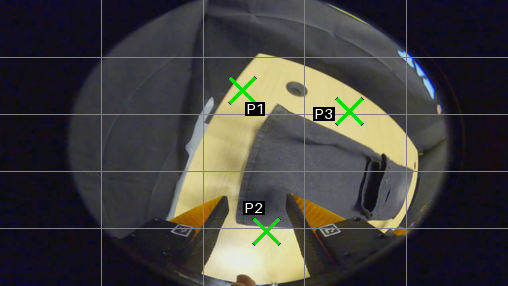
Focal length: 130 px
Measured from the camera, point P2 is 23 cm away.
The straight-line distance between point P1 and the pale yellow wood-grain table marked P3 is 37 cm.
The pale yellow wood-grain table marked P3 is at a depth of 34 cm.
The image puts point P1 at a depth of 33 cm.
